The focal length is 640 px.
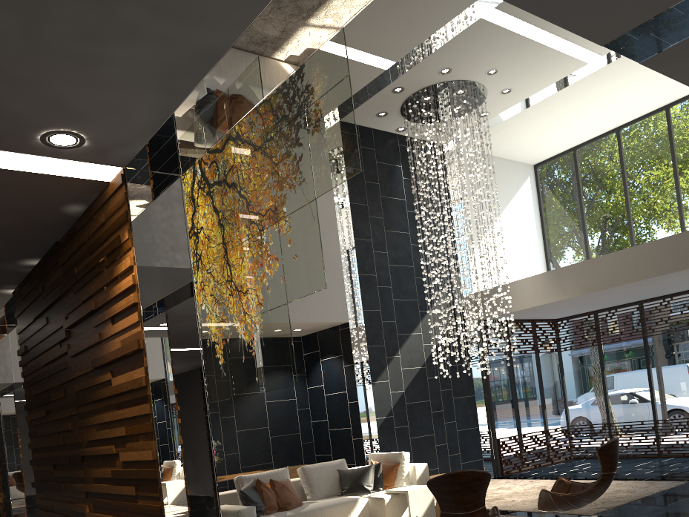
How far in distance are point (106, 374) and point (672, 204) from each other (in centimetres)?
1053

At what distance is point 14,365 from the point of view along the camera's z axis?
6.69m

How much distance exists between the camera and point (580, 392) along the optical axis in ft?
40.3

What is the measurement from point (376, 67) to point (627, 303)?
20.2 feet

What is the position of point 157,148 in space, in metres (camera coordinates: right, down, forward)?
(-0.90, -0.51, 3.25)

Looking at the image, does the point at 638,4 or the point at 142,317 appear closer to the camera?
the point at 638,4

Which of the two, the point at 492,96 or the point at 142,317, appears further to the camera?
the point at 492,96

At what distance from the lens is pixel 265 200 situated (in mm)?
4666

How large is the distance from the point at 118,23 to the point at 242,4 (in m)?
0.42

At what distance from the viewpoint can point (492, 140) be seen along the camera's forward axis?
12.2 meters

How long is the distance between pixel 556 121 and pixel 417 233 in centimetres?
309

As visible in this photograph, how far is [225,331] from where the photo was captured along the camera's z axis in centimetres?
508

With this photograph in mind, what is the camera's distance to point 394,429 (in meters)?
9.67

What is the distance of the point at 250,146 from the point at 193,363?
2.03 meters

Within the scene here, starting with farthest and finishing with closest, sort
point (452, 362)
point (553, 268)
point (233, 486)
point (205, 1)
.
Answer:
point (553, 268), point (452, 362), point (233, 486), point (205, 1)

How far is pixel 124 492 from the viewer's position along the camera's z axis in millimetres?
3368

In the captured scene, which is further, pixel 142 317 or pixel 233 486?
pixel 233 486

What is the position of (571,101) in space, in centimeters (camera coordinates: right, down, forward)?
(360, -242, 1105)

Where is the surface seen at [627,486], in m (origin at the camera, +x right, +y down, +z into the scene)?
(3.79, 3.00, 8.18)

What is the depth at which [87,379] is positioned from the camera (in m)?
3.91

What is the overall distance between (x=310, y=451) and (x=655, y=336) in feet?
20.9

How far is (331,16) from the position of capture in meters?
2.46

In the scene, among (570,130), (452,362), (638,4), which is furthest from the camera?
(570,130)
